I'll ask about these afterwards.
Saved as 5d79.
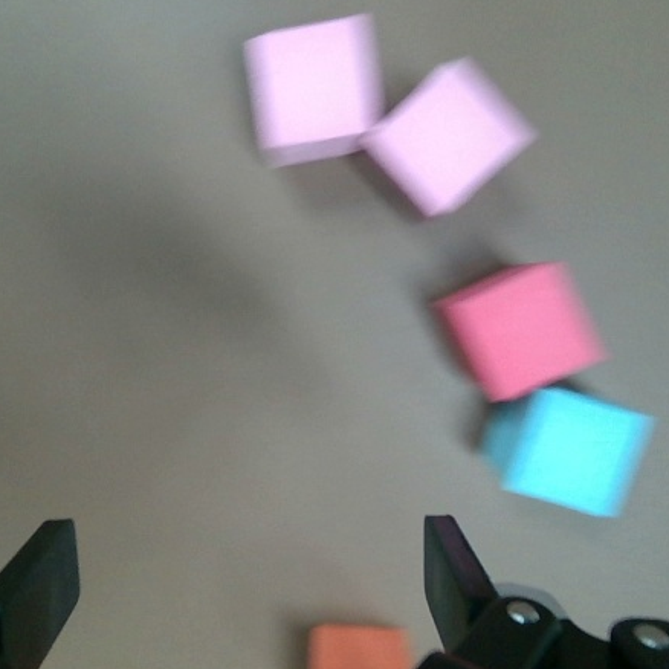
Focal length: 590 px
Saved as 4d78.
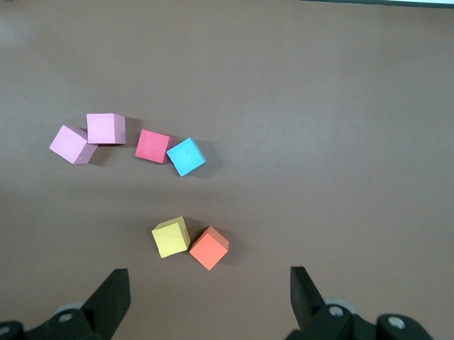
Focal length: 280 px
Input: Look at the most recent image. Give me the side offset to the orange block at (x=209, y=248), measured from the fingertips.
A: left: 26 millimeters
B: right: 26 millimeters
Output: A
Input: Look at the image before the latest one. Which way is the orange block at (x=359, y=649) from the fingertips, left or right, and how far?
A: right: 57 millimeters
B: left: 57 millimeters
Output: A
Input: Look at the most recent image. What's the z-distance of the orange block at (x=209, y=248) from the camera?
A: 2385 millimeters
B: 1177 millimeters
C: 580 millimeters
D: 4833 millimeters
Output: C
